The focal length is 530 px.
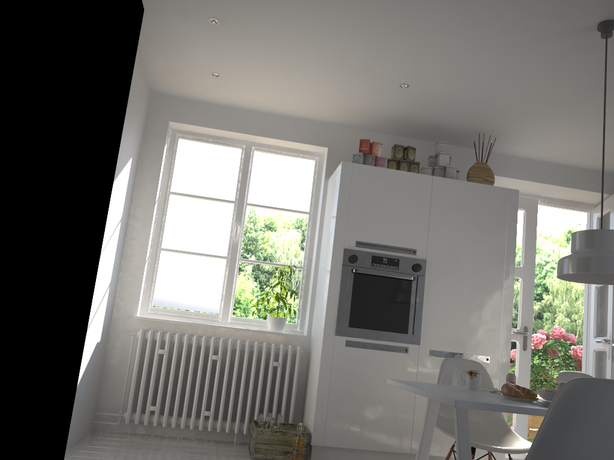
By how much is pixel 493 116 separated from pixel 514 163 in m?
0.85

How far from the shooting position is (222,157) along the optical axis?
4.41 metres

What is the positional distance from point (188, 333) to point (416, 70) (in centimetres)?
245

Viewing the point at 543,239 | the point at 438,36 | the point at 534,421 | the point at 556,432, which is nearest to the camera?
the point at 556,432

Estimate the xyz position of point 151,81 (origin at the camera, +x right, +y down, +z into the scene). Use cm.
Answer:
(-117, -127, 398)

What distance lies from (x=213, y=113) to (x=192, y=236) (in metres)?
1.00

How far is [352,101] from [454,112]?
2.47 ft

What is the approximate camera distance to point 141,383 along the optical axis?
3746 mm

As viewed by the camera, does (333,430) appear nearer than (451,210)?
Yes

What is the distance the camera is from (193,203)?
14.2 feet

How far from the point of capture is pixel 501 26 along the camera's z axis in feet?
9.33

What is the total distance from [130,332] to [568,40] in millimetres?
3402

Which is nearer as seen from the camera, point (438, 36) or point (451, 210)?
point (438, 36)

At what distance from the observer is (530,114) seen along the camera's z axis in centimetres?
381

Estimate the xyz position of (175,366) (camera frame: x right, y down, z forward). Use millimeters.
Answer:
(-949, 834, 3832)

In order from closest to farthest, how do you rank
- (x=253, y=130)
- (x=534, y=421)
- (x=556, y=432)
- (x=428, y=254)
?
(x=556, y=432), (x=428, y=254), (x=253, y=130), (x=534, y=421)

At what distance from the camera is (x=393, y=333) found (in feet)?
12.1

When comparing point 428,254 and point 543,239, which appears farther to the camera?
point 543,239

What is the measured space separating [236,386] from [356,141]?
7.17 ft

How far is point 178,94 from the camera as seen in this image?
164 inches

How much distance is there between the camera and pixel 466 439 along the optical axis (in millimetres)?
2115

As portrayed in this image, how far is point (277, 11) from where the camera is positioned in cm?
294

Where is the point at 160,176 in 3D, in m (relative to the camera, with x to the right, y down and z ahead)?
(-1.14, -0.58, 4.14)
